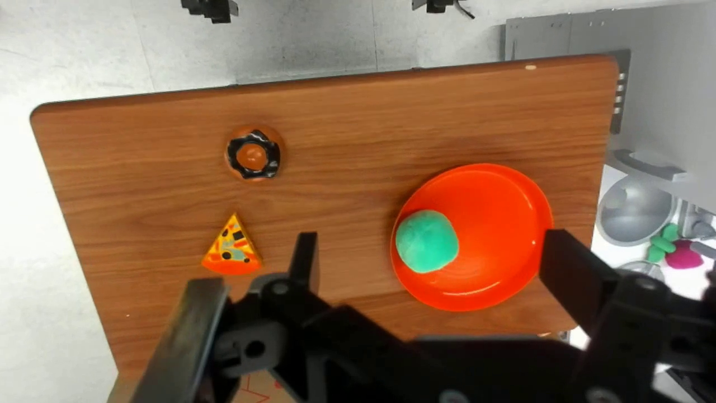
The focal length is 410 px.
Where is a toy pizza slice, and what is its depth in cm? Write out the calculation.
Position in the image: (232, 258)
Edges: (216, 238), (260, 268)
Apparent span = sqrt((260 - 216)^2 + (268 - 238)^2) = 53 px
Real span: about 5.8 cm
Depth = focal length * real span / apparent span = 410 * 5.8 / 53 = 44.9 cm
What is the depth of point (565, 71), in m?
0.430
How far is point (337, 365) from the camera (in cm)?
9.2
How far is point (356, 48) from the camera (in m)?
1.070
